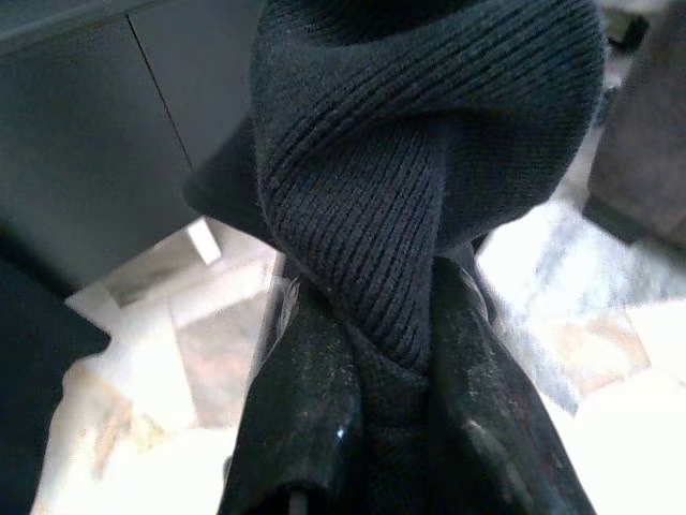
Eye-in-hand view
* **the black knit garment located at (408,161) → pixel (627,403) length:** 77.9 centimeters
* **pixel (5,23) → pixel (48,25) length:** 2.8 centimeters
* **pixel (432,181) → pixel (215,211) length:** 6.2 centimeters
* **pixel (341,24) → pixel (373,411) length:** 6.0 centimeters
